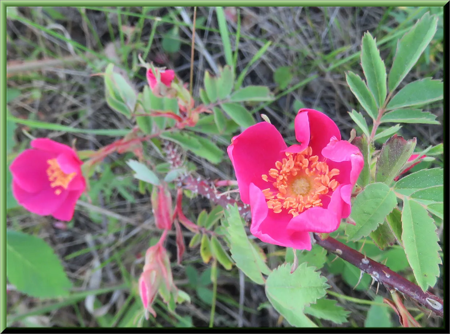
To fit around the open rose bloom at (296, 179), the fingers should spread 5.1 cm.
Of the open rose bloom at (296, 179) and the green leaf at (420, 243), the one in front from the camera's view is the green leaf.
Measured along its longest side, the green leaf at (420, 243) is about 2.7 cm.
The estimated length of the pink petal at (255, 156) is 3.0 cm.
